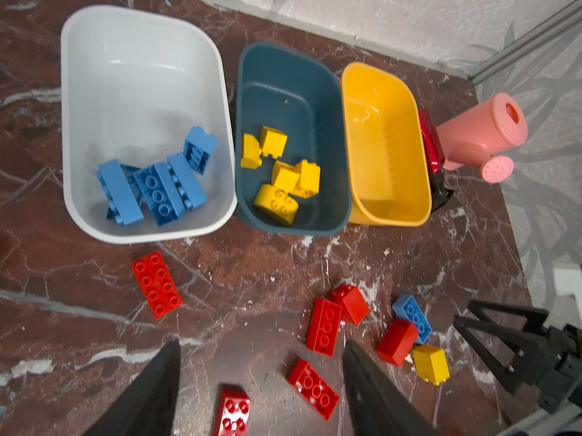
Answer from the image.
Input: Tallying items from right to left across the image, does the yellow brick located at <428, 356> get tallied before the red lego located at <150, 269>?
Output: yes
Input: One statement says the red lego located at <150, 269> is right of the image centre; another says it is left. Which should be rejected, the second or the first?
Output: the first
